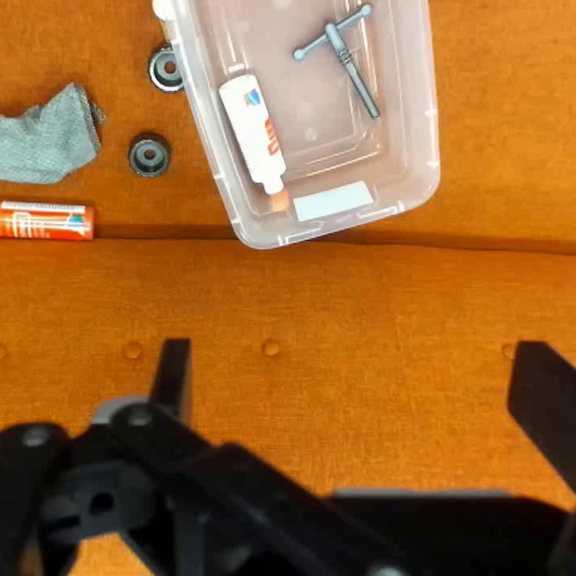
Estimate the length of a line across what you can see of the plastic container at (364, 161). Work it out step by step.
Real size ≈ 28.7 cm
Edges: (196, 125), (436, 105)
Size in the image = sqrt((436 - 196)^2 + (125 - 105)^2) = 241 px
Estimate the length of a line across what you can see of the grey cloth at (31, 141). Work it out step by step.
Real size ≈ 9.7 cm
Edges: (21, 115), (47, 183)
Size in the image = sqrt((47 - 21)^2 + (183 - 115)^2) = 73 px
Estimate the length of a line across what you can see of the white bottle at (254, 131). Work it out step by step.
Real size ≈ 16.9 cm
Edges: (235, 78), (277, 193)
Size in the image = sqrt((277 - 235)^2 + (193 - 78)^2) = 122 px
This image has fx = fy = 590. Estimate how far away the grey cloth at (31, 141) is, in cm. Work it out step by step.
Depth = focal length * real size / size in the image = 590 * 9.7 / 73 = 78.4 cm
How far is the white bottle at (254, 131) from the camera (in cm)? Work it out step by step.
Depth = focal length * real size / size in the image = 590 * 16.9 / 122 = 81.7 cm
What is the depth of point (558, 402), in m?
0.137
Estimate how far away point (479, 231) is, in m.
0.948
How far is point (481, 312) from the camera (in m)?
0.836
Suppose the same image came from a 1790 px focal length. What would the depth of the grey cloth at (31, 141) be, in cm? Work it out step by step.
Depth = focal length * real size / size in the image = 1790 * 9.7 / 73 = 237.8 cm
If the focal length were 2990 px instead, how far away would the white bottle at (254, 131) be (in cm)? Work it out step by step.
Depth = focal length * real size / size in the image = 2990 * 16.9 / 122 = 414.2 cm
